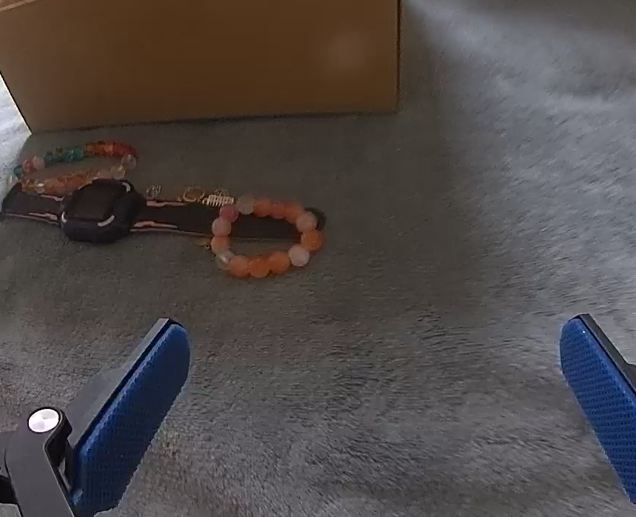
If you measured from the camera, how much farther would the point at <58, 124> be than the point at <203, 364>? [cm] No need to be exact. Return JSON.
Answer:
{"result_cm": 12}
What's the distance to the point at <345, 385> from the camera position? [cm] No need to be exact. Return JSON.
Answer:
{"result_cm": 17}
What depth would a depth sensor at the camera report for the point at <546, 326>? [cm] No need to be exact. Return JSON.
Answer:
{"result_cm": 16}
